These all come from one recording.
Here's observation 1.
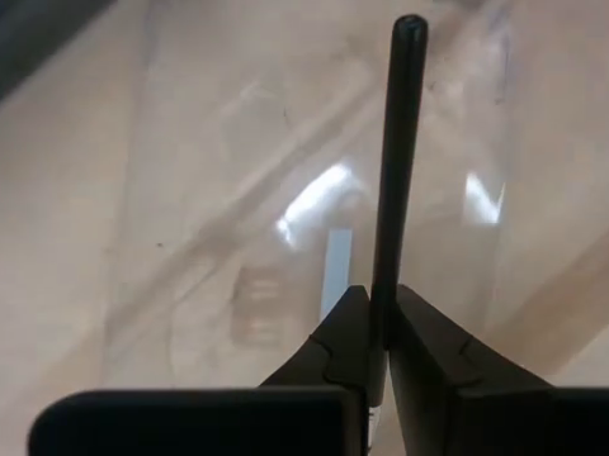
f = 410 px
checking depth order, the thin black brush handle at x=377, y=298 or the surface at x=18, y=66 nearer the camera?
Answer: That's the thin black brush handle at x=377, y=298.
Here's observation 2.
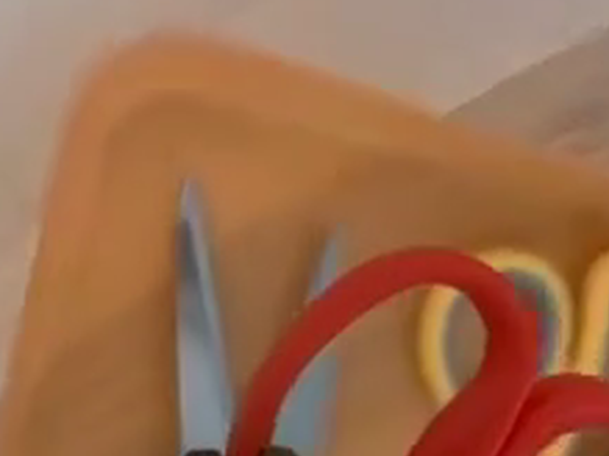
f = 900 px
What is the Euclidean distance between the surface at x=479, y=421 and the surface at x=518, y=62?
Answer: Straight line: 15.3 cm.
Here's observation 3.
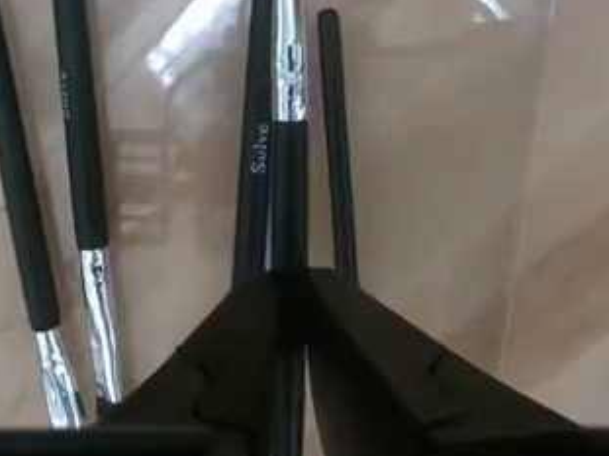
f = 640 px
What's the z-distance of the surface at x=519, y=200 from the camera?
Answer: Depth: 16.4 cm.
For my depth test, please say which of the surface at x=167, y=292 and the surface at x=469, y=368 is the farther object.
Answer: I think the surface at x=167, y=292.
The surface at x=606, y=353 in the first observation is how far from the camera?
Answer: 14.6 cm from the camera.
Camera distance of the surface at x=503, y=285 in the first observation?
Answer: Somewhere near 15.1 cm.
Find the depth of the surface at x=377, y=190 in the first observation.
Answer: It's 15.8 cm away.
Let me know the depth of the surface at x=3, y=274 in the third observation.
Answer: I'd say 16.3 cm.
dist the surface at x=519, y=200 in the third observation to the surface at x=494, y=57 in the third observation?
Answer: The distance is about 3.6 cm.
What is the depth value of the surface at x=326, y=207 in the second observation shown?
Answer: Its depth is about 24.6 cm.
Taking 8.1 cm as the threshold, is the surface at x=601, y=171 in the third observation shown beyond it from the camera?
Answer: yes
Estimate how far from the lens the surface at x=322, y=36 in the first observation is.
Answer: Around 16.3 cm.
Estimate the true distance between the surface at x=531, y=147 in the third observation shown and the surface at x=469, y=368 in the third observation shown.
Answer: About 10.2 cm, straight-line.
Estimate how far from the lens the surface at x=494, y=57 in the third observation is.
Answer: Around 15.6 cm.
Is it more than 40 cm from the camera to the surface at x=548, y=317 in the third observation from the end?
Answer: no
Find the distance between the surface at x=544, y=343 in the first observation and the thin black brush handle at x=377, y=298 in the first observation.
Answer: I get 9.6 cm.
